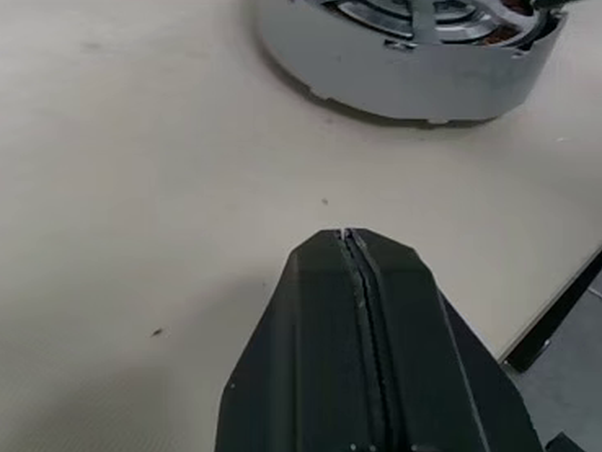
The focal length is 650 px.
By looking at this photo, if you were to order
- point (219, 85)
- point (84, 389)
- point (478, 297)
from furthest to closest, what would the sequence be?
1. point (219, 85)
2. point (478, 297)
3. point (84, 389)

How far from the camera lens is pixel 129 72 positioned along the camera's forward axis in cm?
18.5

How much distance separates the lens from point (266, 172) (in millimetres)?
167

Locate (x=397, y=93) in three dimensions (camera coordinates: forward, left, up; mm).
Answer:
(179, -27, 37)

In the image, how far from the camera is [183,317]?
0.131m

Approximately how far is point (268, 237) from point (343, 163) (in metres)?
0.036

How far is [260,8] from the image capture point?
19.6cm

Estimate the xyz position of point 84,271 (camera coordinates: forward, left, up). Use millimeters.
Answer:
(135, 46, -10)

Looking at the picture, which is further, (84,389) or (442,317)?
(84,389)

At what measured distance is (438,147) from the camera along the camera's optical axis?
0.186 meters

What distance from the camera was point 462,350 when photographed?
0.071 meters

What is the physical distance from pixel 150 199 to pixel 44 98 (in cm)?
4.7

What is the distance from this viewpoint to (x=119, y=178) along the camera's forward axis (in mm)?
156

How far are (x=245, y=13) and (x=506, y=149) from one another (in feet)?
0.319

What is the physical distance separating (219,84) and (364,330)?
0.136 m

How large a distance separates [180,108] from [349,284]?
0.387 feet

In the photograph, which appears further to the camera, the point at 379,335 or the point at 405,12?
the point at 405,12

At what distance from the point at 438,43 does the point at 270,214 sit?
0.216 ft

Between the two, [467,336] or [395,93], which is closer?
[467,336]

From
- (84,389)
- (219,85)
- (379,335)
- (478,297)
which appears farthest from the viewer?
(219,85)

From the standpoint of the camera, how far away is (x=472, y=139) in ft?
0.626

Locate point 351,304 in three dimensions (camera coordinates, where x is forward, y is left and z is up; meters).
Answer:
(0.072, -0.006, -0.009)

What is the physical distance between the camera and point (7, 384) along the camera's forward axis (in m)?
0.116
